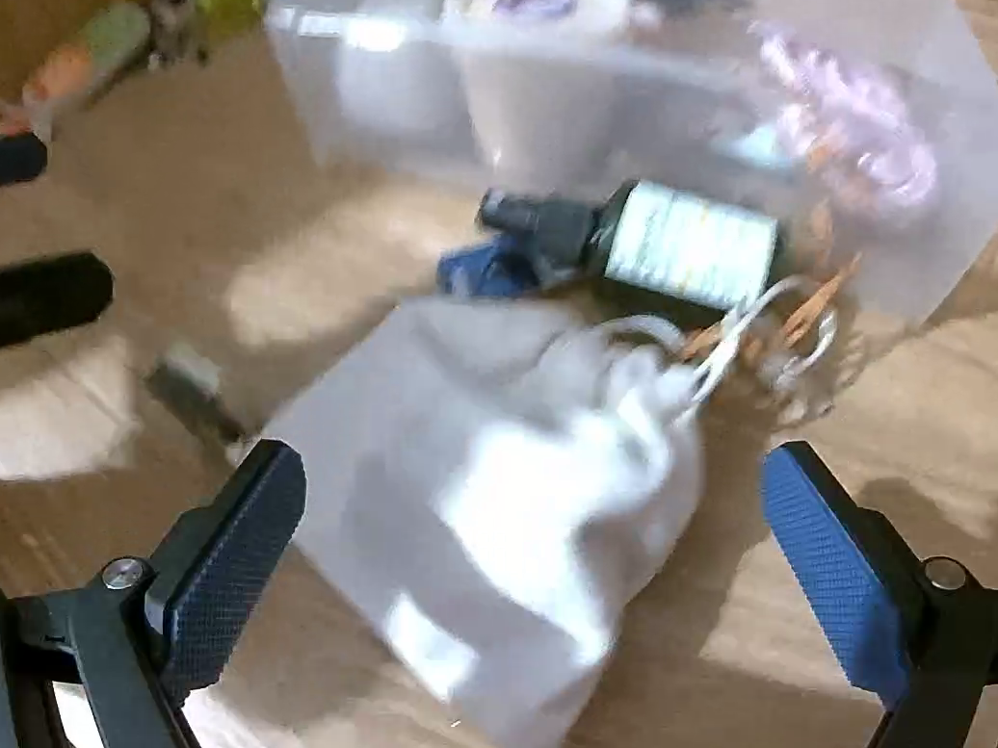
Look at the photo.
If the white drawstring pouch were picked up and set down at the dark bottle, it would have traveled across the image to the right.
The way the white drawstring pouch must go, vertically in the frame, to land at the dark bottle is up.
